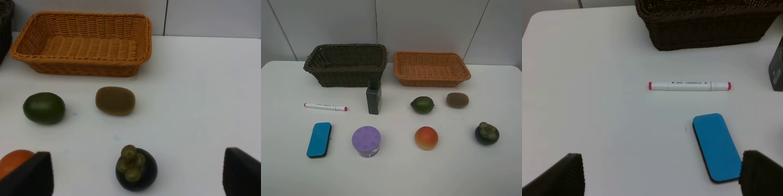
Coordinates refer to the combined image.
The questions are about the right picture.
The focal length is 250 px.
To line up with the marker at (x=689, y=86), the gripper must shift right.
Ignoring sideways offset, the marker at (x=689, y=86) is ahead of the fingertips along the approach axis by 13 inches.
